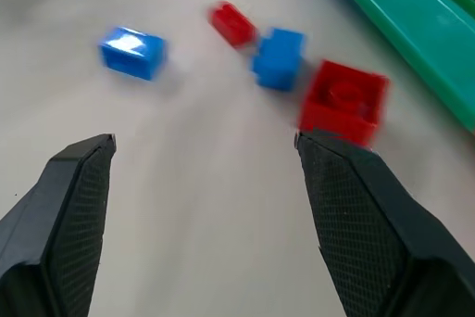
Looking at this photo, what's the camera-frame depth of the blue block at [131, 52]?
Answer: Depth: 20.4 cm.
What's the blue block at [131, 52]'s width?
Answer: My estimate is 2.5 cm.
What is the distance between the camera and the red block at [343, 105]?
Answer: Around 17.0 cm.
